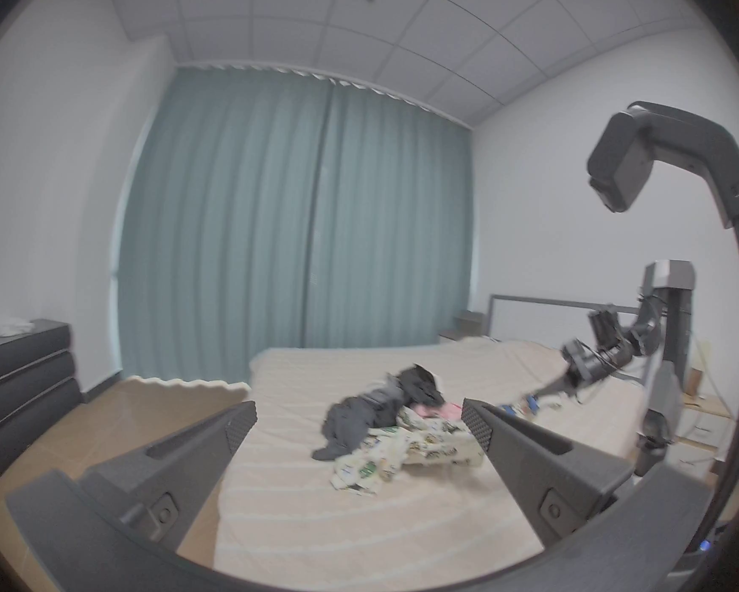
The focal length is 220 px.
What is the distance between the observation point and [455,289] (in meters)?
2.232

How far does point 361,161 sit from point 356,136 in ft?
0.847

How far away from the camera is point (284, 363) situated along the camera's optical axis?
3.778 feet

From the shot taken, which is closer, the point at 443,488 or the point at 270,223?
the point at 443,488

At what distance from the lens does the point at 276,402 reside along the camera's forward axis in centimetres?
74.6

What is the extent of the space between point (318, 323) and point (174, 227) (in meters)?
1.370

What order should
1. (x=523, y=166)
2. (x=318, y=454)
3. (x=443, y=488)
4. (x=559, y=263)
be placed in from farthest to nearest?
(x=523, y=166)
(x=559, y=263)
(x=318, y=454)
(x=443, y=488)

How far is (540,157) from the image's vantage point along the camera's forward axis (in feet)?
4.846

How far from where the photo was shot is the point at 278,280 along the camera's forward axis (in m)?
1.581

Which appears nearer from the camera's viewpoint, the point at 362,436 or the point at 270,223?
the point at 362,436

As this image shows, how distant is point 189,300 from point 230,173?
1032 mm

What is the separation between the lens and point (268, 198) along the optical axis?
1504 millimetres

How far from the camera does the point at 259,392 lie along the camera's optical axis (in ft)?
2.622

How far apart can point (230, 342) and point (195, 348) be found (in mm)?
296

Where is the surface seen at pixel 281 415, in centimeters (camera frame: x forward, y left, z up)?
(67.3, 30.2, -41.6)

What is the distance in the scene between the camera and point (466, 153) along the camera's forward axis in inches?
87.84

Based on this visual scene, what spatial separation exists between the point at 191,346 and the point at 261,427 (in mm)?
1302

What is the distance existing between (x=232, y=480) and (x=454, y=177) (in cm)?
279.7

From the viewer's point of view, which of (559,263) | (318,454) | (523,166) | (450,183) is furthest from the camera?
(450,183)

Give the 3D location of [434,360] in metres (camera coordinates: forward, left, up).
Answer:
(1.409, -0.433, -0.431)

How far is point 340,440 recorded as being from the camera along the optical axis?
20.36 inches

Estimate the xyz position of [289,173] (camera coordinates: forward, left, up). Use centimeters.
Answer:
(154.1, 63.2, 97.7)

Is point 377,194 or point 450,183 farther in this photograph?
point 450,183
